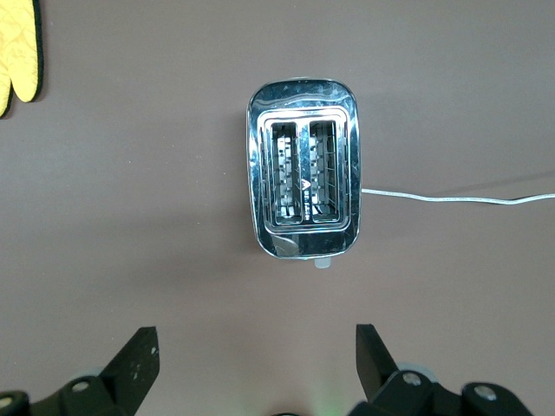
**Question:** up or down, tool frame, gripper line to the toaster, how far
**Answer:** 7.9 cm up

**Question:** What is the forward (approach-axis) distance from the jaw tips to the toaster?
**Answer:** 30.7 cm

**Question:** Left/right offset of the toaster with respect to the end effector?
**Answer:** 4.5 cm to the right

